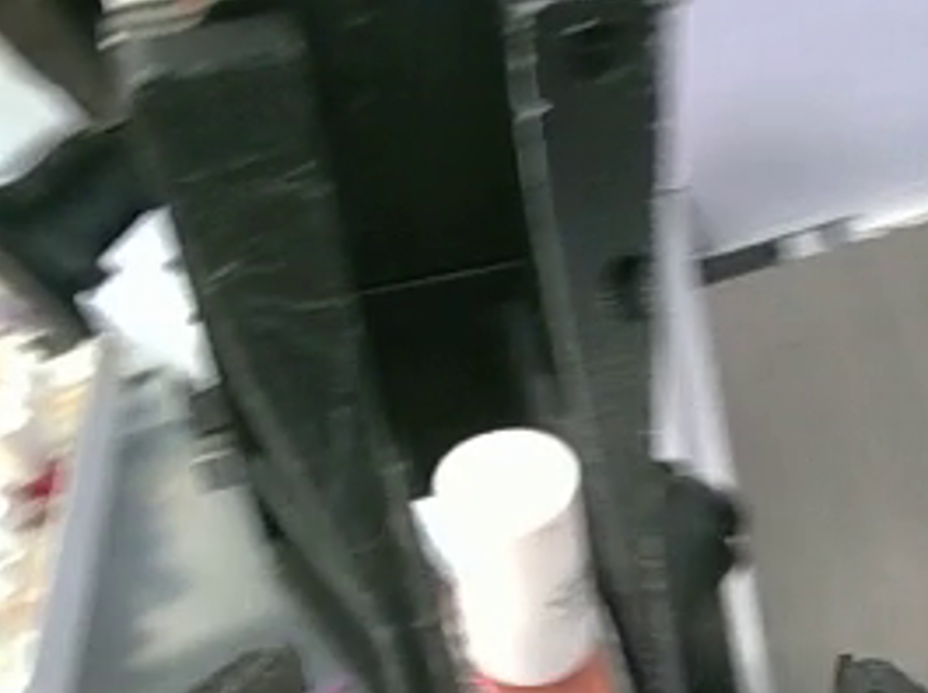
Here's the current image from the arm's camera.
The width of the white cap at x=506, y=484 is 1.6 cm.
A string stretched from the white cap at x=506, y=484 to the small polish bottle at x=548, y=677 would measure 2.9 cm.
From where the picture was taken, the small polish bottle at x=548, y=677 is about 16.9 cm away.
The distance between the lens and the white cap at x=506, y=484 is 15.3 cm.
